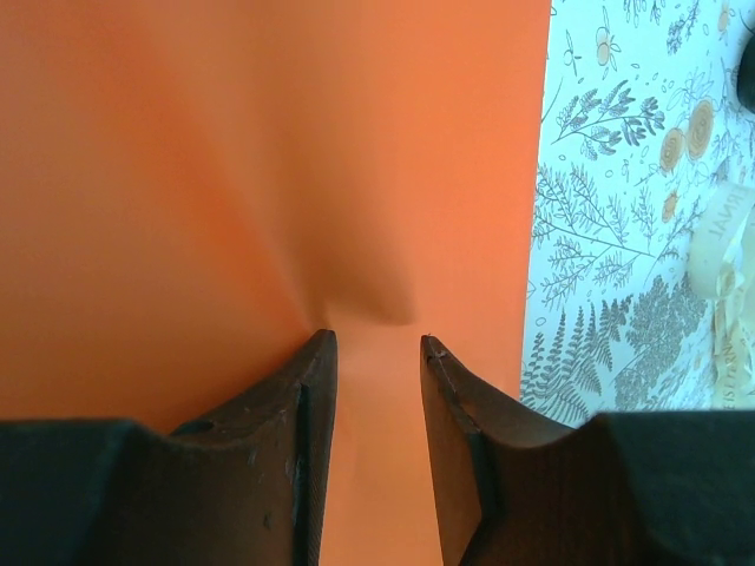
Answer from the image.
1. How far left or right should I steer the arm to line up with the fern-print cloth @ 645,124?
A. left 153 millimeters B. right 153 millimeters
B
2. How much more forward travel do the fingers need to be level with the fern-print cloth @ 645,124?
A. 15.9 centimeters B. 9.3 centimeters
A
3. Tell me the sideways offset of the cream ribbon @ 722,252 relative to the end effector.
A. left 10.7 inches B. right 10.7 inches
B
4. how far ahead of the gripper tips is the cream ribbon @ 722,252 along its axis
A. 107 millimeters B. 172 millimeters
B
